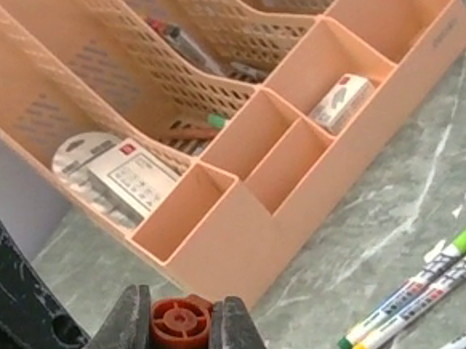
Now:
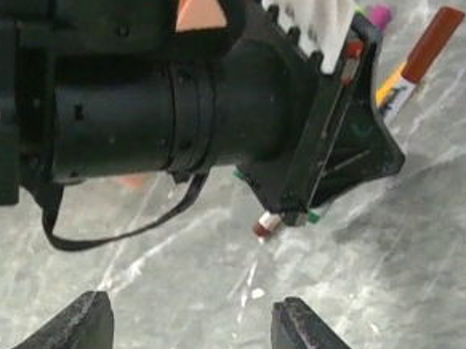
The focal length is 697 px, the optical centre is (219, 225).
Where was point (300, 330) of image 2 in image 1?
on the gripper
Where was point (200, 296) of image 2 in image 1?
out of view
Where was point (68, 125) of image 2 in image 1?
hidden
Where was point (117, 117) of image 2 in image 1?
moved
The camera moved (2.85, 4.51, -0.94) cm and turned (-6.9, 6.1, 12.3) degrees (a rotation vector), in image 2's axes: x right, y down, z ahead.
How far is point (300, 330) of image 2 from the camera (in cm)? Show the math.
In image 1: it moves with the camera, so can't triangulate
Depth ≈ 11.8 cm
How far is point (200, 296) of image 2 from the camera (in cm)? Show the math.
In image 1: out of view, so can't triangulate
Depth ≈ 46.8 cm
